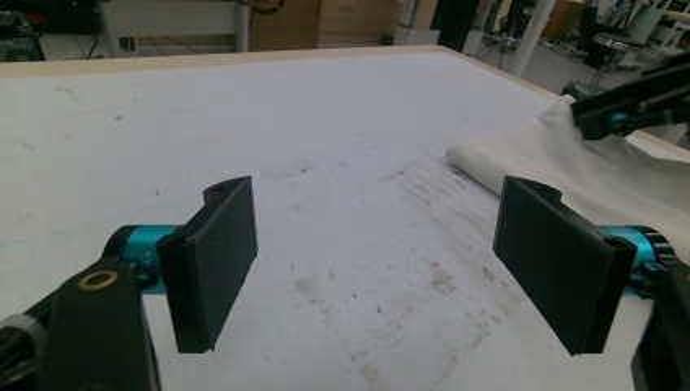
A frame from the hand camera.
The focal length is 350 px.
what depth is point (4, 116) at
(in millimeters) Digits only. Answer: 246
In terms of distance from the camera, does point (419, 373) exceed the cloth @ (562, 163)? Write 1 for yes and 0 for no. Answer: 0
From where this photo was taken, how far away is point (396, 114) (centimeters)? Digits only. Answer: 36.3
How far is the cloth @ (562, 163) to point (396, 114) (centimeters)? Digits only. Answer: 15.8
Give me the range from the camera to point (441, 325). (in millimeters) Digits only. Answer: 172
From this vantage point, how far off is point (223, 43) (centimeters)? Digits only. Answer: 199.8
